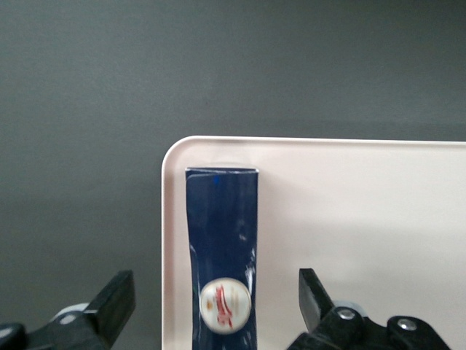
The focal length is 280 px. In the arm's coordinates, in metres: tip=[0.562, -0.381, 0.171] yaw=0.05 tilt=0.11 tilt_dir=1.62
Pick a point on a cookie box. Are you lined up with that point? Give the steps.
Cookie box: at (222, 226)
Going straight down, the gripper lands at: (218, 244)
Offset right in the image: about 0.003 m
Offset up in the image: about 0.013 m
Image right, in the arm's axes = (cos(yaw), sin(yaw)) = (cos(0.05), sin(0.05)) = (0.999, 0.050)
Image up, in the arm's axes = (-sin(yaw), cos(yaw)) = (-0.050, 0.999)
Move = offset right * image right + offset up * image up = 0.003 * (0.999, 0.050) + 0.013 * (-0.050, 0.999) = (0.002, 0.013) m
New position = tip + move = (0.562, -0.381) + (0.002, 0.013) = (0.564, -0.368) m
Distance to move = sqrt(0.002^2 + 0.013^2) = 0.013 m
Lined up (within 0.02 m)? 0.013 < 0.02, so yes
